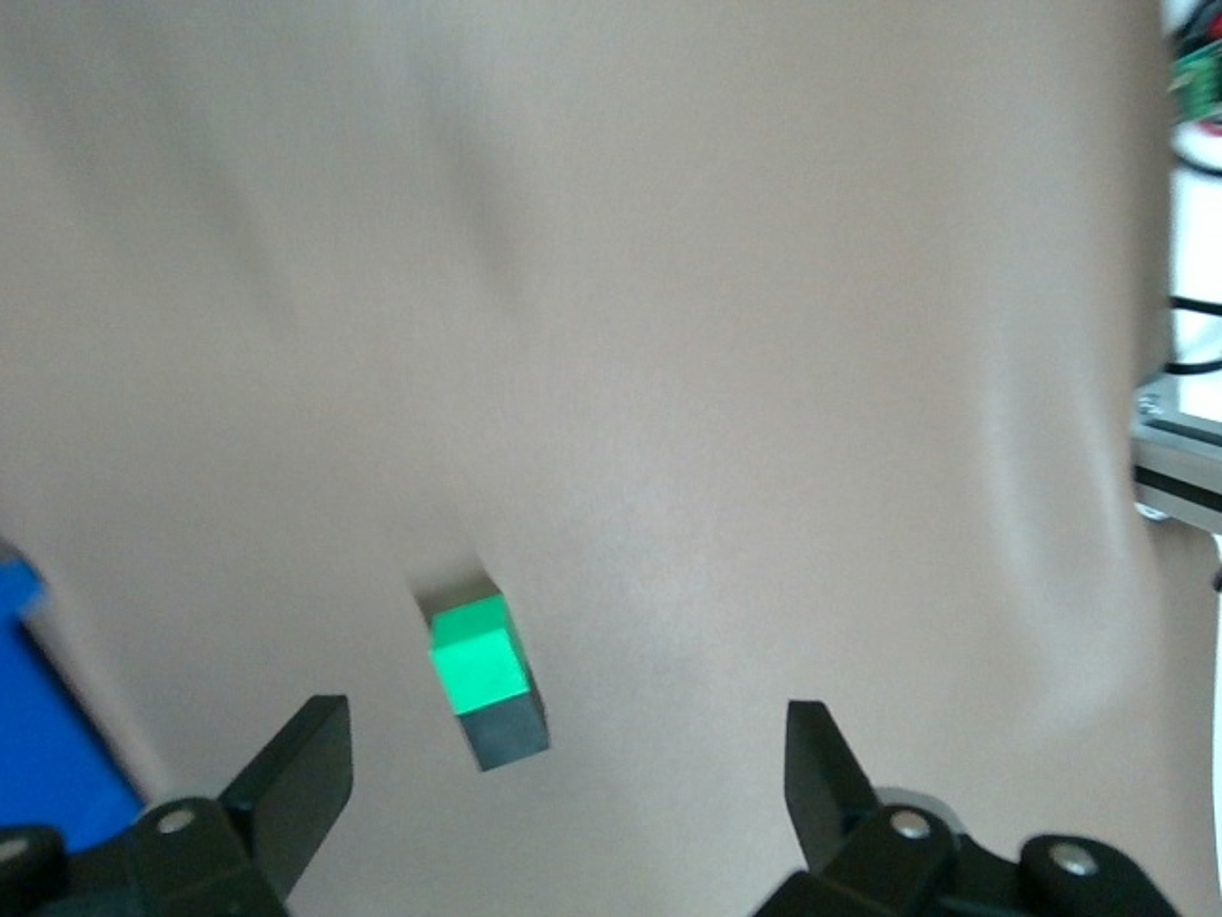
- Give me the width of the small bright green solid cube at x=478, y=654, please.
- 3.7 cm
